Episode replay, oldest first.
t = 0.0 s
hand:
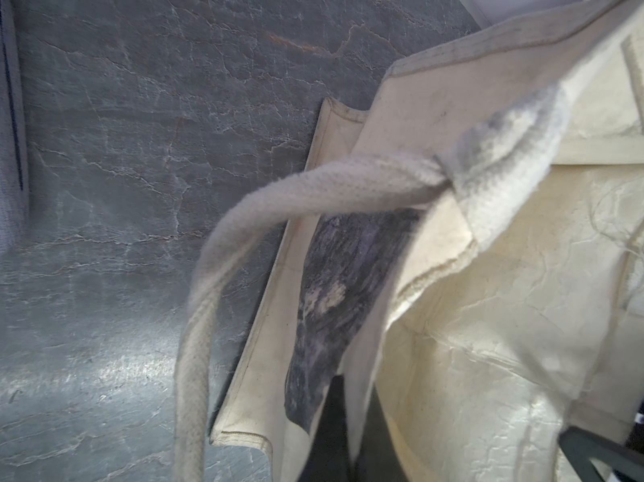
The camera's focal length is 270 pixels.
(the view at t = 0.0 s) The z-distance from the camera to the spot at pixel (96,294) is 8.9 in.
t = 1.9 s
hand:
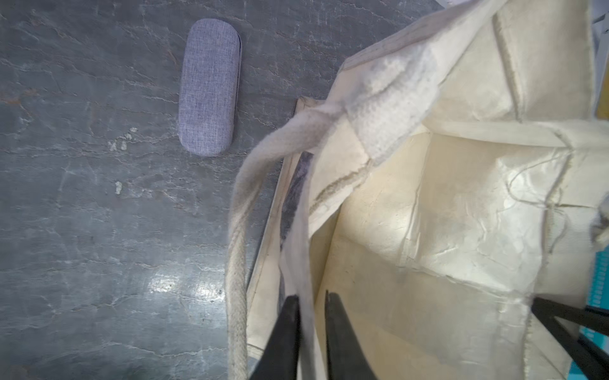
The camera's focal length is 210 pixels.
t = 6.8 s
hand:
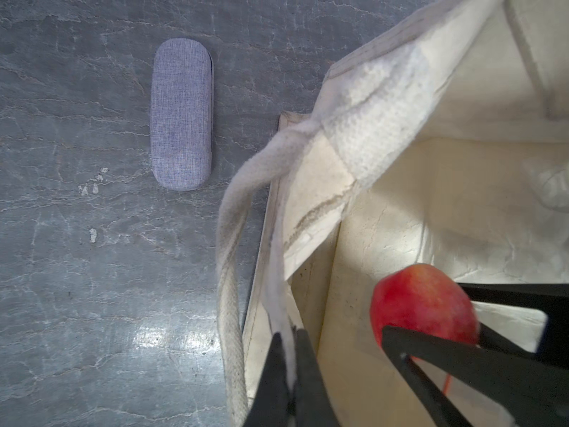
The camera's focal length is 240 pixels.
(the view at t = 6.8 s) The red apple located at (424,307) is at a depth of 5.5 in.
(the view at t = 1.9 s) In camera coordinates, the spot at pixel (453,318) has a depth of 9.4 in.
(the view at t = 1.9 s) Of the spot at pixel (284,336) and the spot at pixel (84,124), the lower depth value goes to the spot at pixel (284,336).
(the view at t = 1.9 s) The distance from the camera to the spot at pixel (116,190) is 10.1 in.
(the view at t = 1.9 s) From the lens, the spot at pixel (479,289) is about 9.3 in away.
